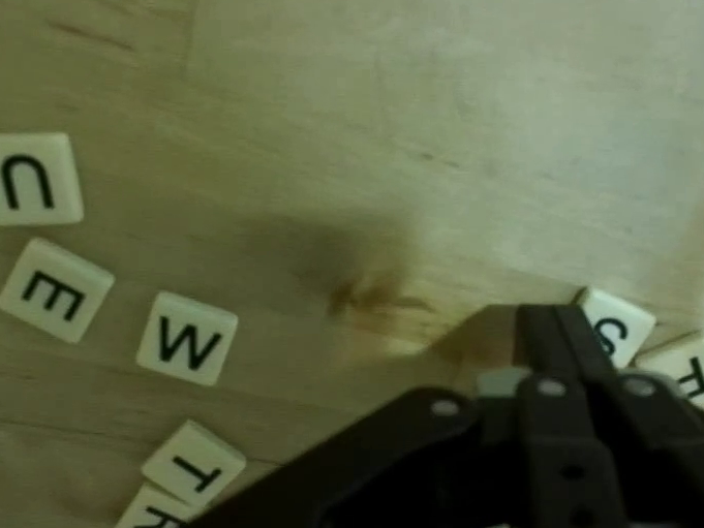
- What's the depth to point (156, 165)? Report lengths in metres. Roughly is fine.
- 0.16 m
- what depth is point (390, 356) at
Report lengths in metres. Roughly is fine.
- 0.18 m
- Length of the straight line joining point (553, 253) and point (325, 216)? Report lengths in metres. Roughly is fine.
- 0.05 m
